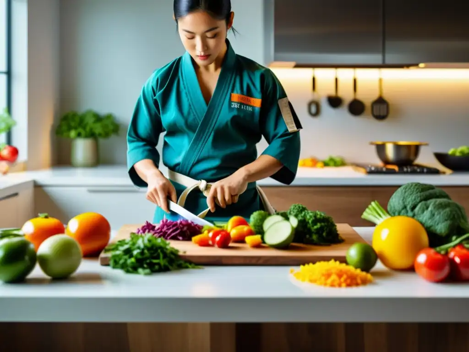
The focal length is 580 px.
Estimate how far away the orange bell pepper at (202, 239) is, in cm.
136.2
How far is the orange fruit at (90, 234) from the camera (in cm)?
134.4
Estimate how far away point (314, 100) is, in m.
3.652
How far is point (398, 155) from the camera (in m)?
3.229
